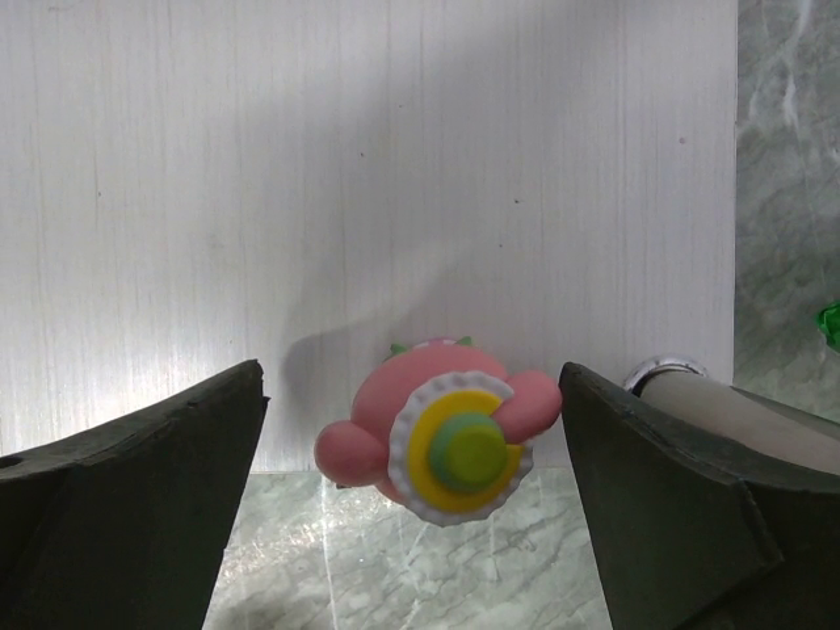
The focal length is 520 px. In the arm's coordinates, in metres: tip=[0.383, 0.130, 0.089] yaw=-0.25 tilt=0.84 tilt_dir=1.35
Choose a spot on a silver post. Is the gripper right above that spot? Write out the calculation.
Silver post: pixel (683, 382)
Where the gripper would land: (411, 376)
Gap right in the image: about 0.080 m
Gap up in the image: about -0.003 m
Image right, in the arm's axes = (cos(yaw), sin(yaw)) = (cos(-0.25), sin(-0.25)) = (0.969, -0.247)
Image up, in the arm's axes = (-sin(yaw), cos(yaw)) = (0.247, 0.969)
Move = gap right * image right + gap up * image up = 0.080 * (0.969, -0.247) + (-0.003) * (0.247, 0.969) = (0.077, -0.023) m
Target = tip + move = (0.383, 0.130) + (0.077, -0.023) = (0.460, 0.107) m
Length of the move = sqrt(0.077^2 + (-0.023)^2) = 0.080 m
Lined up (within 0.02 m)? 0.080 >= 0.02, so no
